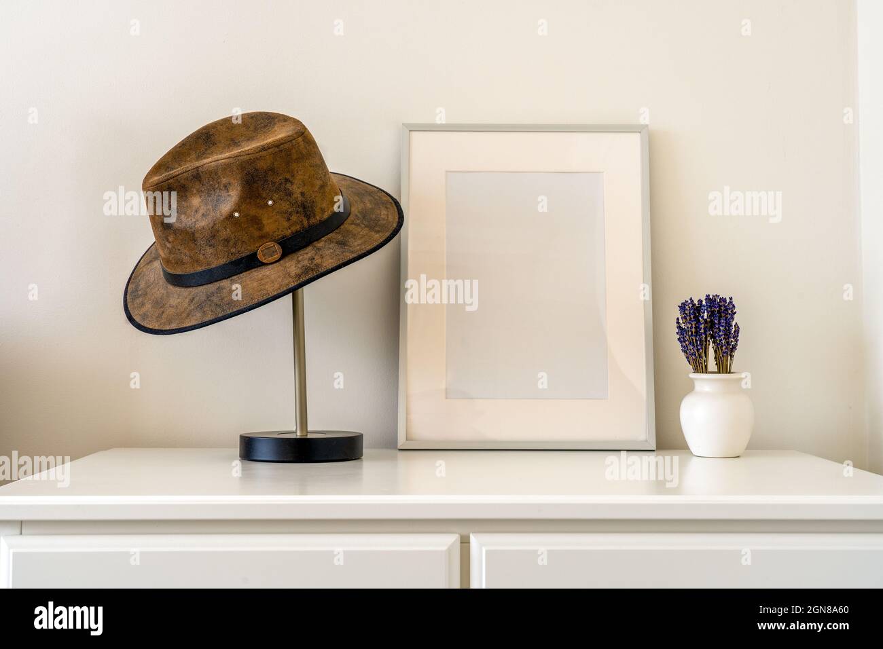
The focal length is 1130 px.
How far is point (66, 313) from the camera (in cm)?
155.6
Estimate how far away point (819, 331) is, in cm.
157.0
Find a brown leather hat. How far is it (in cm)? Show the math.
Location: (247, 223)
Endpoints: (125, 287), (361, 181)
Size in pixels = √((361 − 125)² + (287 − 181)²) = 259 px
True size ≈ 30.0 cm
Distance from the camera = focal length × true size ÷ size in pixels = 1130 × 30.0 ÷ 259 = 130.9 cm
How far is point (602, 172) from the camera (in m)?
1.554
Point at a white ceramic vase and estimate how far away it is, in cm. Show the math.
Location: (717, 416)
Endpoints: (717, 373), (717, 457)
Size in pixels = 457 − 373 = 84 px
True size ≈ 10.4 cm
Distance from the camera = focal length × true size ÷ size in pixels = 1130 × 10.4 ÷ 84 = 139.9 cm
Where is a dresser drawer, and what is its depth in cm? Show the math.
Location: (233, 559)
Endpoints: (0, 563), (456, 559)
Size in pixels = √((456 − 0)² + (563 − 559)²) = 456 px
True size ≈ 46.8 cm
Distance from the camera = focal length × true size ÷ size in pixels = 1130 × 46.8 ÷ 456 = 116.0 cm
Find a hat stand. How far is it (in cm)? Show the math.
Location: (301, 434)
Endpoints: (297, 288), (301, 460)
Size in pixels = √((301 − 297)² + (460 − 288)²) = 172 px
True size ≈ 21.2 cm
Distance from the camera = focal length × true size ÷ size in pixels = 1130 × 21.2 ÷ 172 = 139.3 cm
